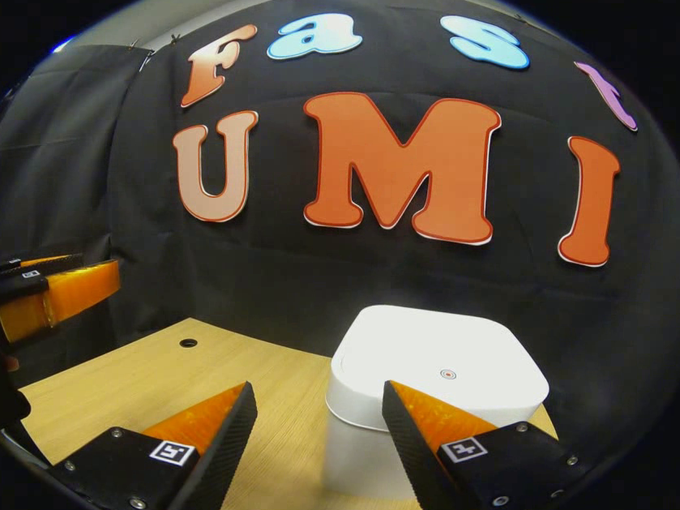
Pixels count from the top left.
### Quick one: the point at column 198, row 140 or the point at column 206, row 419, which is farther out from the camera?
The point at column 198, row 140 is the more distant one.

### I want to know how far the point at column 305, row 460 is from the camera. (Unit: millimetres) No need to be exact.
Estimated at 250 millimeters.

### Depth of the point at column 404, row 297 from the viewer in millimetres? No need to be exact.
Looks like 474 millimeters.

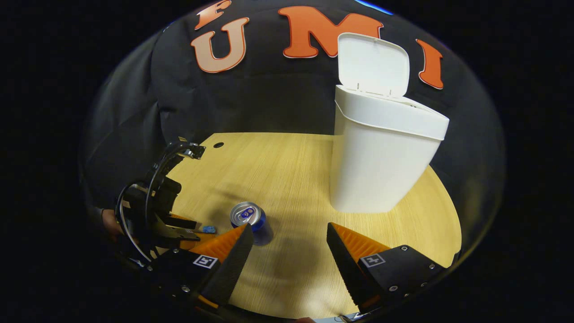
### Quick one: the point at column 379, row 132 or the point at column 203, row 212, which is farther out from the camera?
The point at column 203, row 212 is the more distant one.

### I want to know how far the point at column 390, row 209 is from the camera. (Unit: millimetres) No need to be exact.
Estimated at 263 millimeters.

### Depth of the point at column 190, row 171 from the viewer in millimetres? No need to be exact.
Looks like 435 millimeters.

